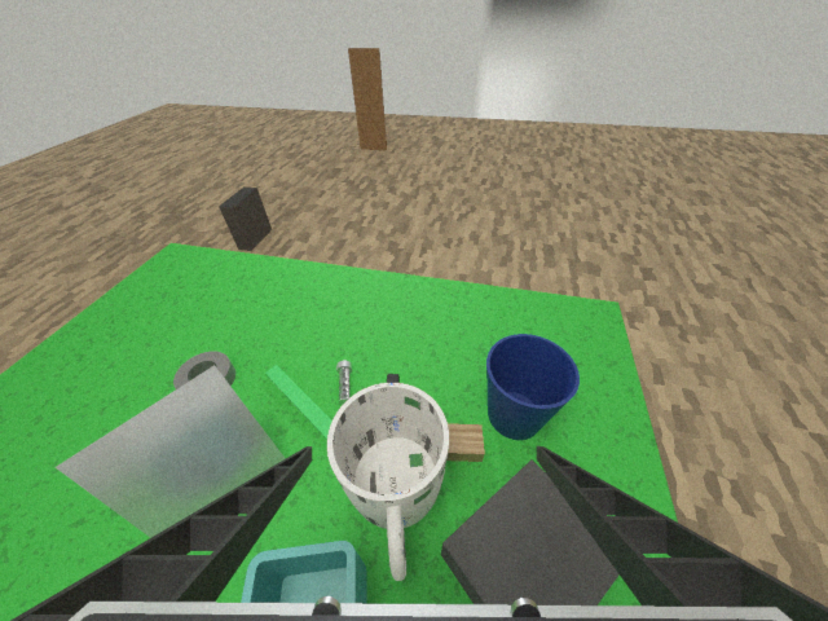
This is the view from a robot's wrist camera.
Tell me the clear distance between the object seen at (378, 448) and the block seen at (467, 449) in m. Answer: about 0.008 metres
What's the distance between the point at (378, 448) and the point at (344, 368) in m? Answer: about 0.102 metres
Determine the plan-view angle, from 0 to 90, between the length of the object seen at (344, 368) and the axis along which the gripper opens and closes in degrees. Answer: about 81°
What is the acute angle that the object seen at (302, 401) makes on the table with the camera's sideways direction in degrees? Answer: about 42°
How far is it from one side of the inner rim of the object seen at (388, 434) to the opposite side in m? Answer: about 0.085 metres
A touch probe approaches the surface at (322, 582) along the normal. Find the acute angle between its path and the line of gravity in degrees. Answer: about 0°
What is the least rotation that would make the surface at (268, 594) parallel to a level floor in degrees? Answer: about 90°
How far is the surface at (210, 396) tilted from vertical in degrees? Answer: about 19°
